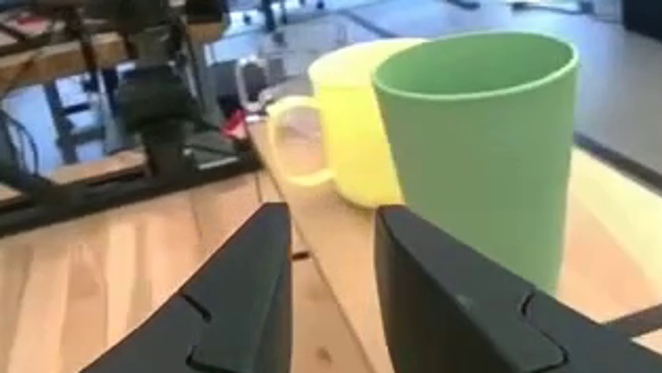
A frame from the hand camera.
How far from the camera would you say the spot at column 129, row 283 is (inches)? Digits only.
27.0
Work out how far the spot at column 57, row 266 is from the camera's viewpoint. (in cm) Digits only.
73.7
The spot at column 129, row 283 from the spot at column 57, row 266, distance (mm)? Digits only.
108
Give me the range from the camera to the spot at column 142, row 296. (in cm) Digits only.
66.4
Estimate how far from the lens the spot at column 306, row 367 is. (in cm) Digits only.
54.6
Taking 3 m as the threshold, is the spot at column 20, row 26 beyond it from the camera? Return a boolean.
False
